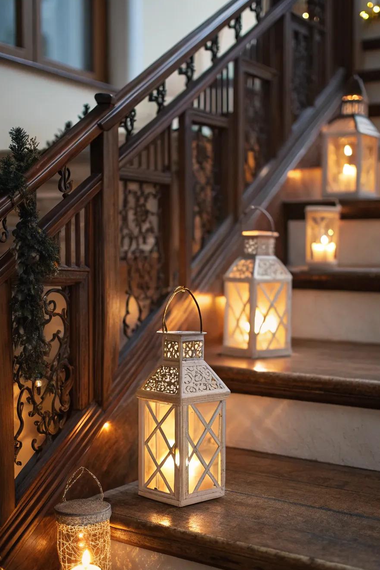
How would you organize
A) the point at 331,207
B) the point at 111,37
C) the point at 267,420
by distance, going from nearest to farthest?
1. the point at 267,420
2. the point at 331,207
3. the point at 111,37

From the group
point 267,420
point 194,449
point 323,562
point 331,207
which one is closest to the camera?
point 323,562

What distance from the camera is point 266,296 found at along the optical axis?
6.98 feet

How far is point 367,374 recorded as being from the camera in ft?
6.00

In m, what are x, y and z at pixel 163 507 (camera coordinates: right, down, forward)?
(-0.06, 0.50, 1.59)

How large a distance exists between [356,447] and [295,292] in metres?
0.79

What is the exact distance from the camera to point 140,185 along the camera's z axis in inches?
77.3

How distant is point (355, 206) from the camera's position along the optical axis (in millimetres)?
2707

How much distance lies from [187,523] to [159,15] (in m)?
3.43

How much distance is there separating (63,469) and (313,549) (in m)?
0.60

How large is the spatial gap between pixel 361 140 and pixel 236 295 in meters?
0.97

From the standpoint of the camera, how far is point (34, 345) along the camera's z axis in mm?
1440

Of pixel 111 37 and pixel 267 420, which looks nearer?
pixel 267 420

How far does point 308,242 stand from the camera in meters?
2.57

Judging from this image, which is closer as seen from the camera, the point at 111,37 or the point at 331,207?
the point at 331,207

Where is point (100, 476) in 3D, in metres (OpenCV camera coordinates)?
(-0.22, 0.46, 1.71)

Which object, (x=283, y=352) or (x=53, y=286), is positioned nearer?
(x=53, y=286)

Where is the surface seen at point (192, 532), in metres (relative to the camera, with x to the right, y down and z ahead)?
(0.01, 0.50, 1.44)

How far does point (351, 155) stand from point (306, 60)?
1.98 feet

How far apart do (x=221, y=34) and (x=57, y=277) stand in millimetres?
3848

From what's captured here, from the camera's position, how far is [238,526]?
145 cm

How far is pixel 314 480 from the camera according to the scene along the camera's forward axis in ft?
5.61

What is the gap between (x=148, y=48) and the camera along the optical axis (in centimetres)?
409
